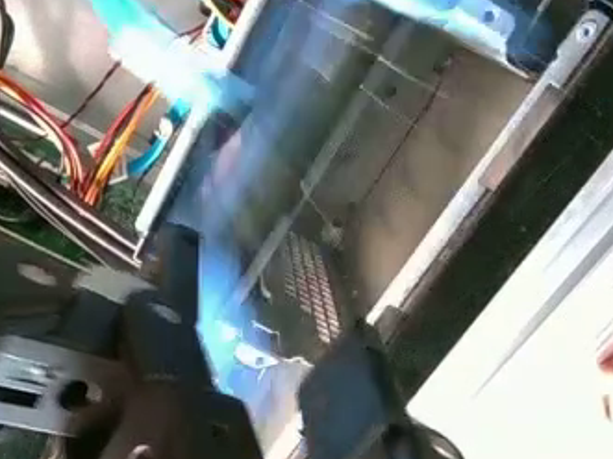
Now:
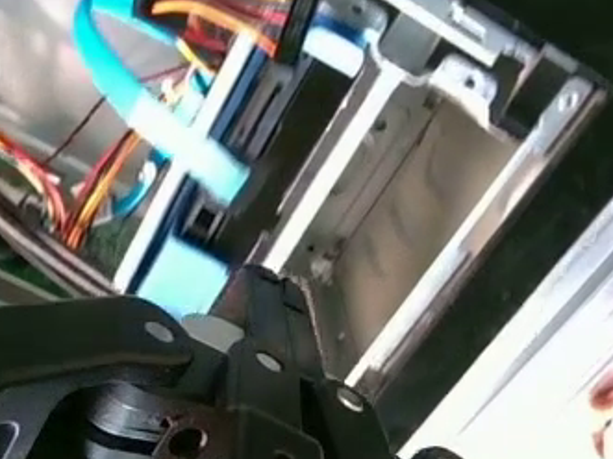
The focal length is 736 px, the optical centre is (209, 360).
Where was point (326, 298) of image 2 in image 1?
[337, 260]
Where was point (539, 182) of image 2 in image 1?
[556, 115]
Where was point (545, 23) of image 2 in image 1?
out of view
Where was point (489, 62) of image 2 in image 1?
out of view
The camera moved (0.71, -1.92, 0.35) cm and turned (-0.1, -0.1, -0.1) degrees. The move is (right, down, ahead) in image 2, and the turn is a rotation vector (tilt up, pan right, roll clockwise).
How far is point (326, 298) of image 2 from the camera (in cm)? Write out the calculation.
In image 1: (337, 260)
Lens distortion: small
Without the rotation = (337, 260) rotated by (0.1, 0.1, 0.1) degrees = (339, 259)
Shift in y = 259 - 298 = -39 px
Pixels from centre = 259 - 360 = -101 px
Depth = (focal length × move down - pixels from centre × move ahead) / shift = (736 × (-1.92) - (-101) × 0.35) / (-39) = (-1413.12 - (-35.35)) / (-39) = -1377.77 / (-39) = 35.3 cm
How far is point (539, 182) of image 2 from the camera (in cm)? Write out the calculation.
In image 1: (556, 115)
Lens distortion: small
Without the rotation = (556, 115) rotated by (0.1, 0.1, 0.1) degrees = (558, 114)
Shift in y = 114 - 182 = -68 px
Pixels from centre = 114 - 360 = -246 px
Depth = (focal length × move down - pixels from centre × move ahead) / shift = (736 × (-1.92) - (-246) × 0.35) / (-68) = (-1413.12 - (-86.1)) / (-68) = -1327.02 / (-68) = 19.5 cm
